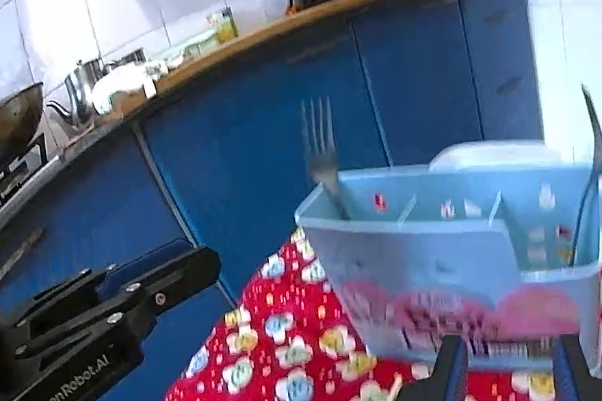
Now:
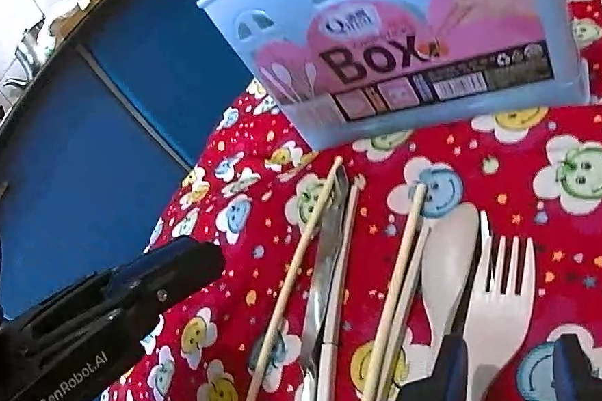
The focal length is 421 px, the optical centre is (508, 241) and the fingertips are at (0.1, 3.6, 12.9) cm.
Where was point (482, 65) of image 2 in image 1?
[528, 341]
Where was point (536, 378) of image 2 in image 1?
out of view
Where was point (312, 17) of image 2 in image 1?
[407, 288]
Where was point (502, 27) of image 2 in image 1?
[550, 324]
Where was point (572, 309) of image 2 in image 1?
out of view
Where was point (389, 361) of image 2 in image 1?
out of view
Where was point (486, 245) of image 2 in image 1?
out of view
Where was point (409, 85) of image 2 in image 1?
[469, 342]
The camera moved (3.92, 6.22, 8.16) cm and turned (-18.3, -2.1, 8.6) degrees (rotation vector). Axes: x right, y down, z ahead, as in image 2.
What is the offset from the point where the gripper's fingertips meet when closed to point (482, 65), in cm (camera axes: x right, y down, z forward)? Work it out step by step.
Match in image 1: (528, 341)
Lens distortion: too large to triangulate
Estimated depth ≈ 19.4 cm
Right of the camera ≈ -1.3 cm
Down from the camera ≈ -8.7 cm
From the fingertips = (right, down, depth) − fingertips = (-1.3, -8.7, 19.4) − (0.1, 3.6, 12.9) = (-1.4, -12.3, 6.5) cm
Between the fingers? no
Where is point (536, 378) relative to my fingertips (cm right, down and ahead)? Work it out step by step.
Match in image 1: out of view, so can't triangulate
Estimated depth ≈ 14.4 cm
Right of the camera ≈ 1.0 cm
Down from the camera ≈ 4.9 cm
From the fingertips = (right, down, depth) − fingertips = (1.0, 4.9, 14.4) − (0.1, 3.6, 12.9) = (0.9, 1.3, 1.5) cm
Between the fingers? maybe
